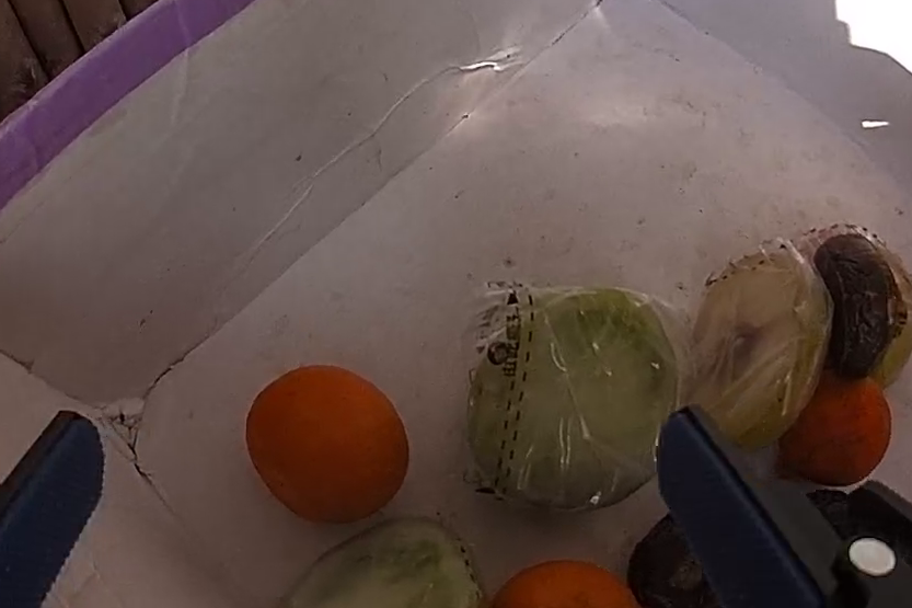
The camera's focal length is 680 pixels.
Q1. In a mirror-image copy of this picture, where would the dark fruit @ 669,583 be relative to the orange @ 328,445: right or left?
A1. left

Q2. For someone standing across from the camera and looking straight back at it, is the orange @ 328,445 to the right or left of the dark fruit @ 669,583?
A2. right

